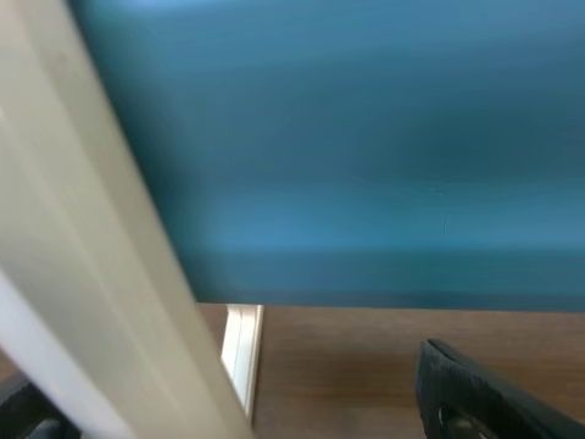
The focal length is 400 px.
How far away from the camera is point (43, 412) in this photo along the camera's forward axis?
0.231 ft

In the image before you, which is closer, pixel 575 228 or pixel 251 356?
pixel 575 228

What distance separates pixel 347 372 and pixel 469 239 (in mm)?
236

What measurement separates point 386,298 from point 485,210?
0.026m

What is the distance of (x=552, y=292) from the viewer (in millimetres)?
84

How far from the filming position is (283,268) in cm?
8.4

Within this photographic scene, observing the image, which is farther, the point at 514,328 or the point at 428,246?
the point at 514,328

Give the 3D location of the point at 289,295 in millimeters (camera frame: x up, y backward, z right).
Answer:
(-17, -89, -1)

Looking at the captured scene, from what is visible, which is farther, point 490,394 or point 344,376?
point 344,376

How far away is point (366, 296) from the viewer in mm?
87

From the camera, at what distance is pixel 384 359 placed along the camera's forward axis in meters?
0.293

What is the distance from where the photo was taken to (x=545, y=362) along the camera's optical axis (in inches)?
11.05

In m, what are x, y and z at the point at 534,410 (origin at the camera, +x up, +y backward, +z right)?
(-0.031, -0.069, 0.040)

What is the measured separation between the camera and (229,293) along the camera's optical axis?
0.089 m

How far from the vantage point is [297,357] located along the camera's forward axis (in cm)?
29.9

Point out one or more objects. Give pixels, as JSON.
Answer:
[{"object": "white post", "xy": [49, 232]}]

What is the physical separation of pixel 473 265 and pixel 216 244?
0.167ft
